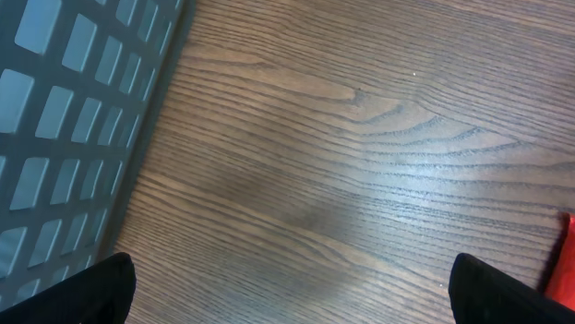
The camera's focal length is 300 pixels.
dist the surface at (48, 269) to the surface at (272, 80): 20 cm
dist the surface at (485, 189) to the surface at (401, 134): 8 cm
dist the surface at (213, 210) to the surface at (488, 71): 25 cm
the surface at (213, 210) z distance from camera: 26 cm
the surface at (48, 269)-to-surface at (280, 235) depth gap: 8 cm
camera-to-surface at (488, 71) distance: 24 cm
